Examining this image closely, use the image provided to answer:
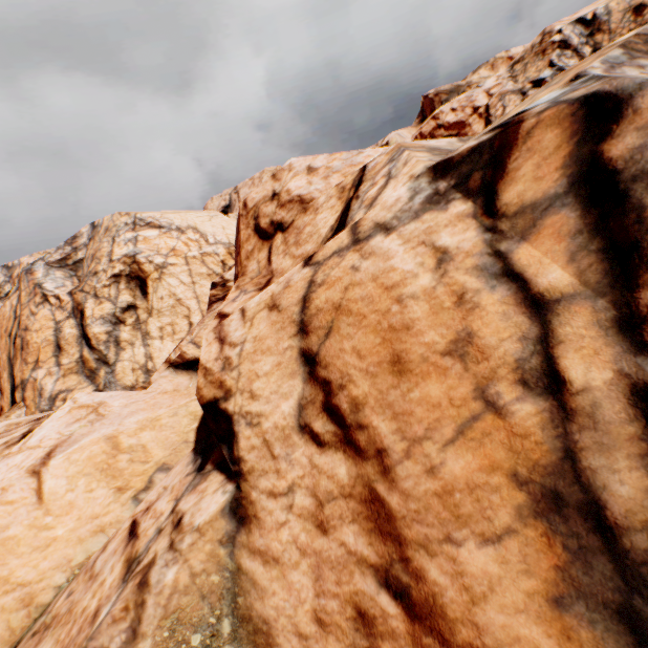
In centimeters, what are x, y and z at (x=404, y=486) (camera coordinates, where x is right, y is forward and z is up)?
(85, 352, -170)

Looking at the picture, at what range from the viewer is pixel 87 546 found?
6338 millimetres

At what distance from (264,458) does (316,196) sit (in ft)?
16.9

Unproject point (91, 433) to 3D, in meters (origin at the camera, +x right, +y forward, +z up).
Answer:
(-5.44, 7.93, -2.56)

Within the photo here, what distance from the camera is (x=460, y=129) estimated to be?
40894mm

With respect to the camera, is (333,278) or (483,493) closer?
(483,493)

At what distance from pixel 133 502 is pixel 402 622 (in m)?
5.89

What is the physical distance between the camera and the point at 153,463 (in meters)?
7.43

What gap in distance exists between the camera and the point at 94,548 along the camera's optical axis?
6325 millimetres

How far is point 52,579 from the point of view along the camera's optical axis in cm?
599

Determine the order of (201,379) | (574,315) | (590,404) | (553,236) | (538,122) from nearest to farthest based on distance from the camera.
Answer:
(590,404) < (574,315) < (553,236) < (538,122) < (201,379)

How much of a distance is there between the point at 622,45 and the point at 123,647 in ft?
30.9

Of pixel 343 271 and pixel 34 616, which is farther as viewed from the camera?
pixel 34 616

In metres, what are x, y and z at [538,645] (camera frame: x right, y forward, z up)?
(1.70, 2.64, -2.54)

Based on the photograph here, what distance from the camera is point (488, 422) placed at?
310 cm

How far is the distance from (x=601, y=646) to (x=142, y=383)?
1960 centimetres

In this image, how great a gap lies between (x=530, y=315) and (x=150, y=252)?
68.6 feet

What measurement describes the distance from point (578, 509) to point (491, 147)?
368 centimetres

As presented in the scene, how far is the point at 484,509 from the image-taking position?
119 inches

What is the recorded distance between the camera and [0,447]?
837 cm

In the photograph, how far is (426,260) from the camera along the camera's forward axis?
3.95 meters

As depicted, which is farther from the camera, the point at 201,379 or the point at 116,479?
the point at 116,479

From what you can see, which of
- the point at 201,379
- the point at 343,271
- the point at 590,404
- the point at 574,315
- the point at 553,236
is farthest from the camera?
the point at 201,379
